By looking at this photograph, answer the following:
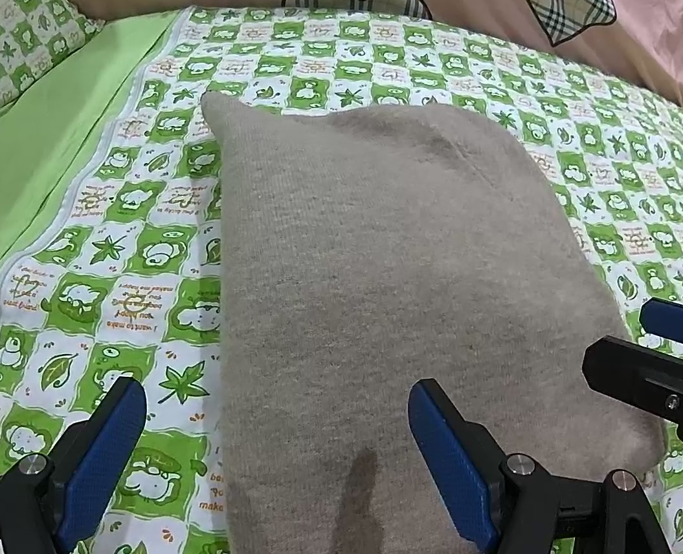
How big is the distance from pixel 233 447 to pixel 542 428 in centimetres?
13.6

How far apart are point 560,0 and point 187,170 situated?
1.821 feet

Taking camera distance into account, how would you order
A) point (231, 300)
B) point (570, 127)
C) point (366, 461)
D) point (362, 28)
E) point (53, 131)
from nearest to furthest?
point (366, 461)
point (231, 300)
point (53, 131)
point (570, 127)
point (362, 28)

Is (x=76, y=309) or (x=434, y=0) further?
(x=434, y=0)

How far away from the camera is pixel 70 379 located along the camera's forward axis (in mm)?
177

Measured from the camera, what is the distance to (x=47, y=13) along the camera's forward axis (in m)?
0.344

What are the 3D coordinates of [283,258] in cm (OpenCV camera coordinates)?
(-2.4, -0.8, 16.6)

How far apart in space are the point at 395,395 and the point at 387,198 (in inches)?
3.76

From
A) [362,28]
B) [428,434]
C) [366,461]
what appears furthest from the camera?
[362,28]

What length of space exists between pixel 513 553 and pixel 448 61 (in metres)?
0.480

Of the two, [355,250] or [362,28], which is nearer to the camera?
[355,250]

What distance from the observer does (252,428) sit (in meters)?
0.141

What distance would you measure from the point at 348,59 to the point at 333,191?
0.925ft

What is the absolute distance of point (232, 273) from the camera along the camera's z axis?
167mm

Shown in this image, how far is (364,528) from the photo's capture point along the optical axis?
5.07 inches

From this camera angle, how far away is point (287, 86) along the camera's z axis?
358 millimetres

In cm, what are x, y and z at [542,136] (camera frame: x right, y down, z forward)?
(21.6, -14.4, 36.8)

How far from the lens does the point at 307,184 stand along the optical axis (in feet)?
0.620

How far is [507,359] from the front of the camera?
16.7 cm

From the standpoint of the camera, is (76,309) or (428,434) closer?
(428,434)

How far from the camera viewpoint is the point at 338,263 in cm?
16.8

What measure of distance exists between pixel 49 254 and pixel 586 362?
30.5 cm

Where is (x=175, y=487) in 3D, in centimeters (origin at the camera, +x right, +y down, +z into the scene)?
(-7.2, 9.8, 15.4)
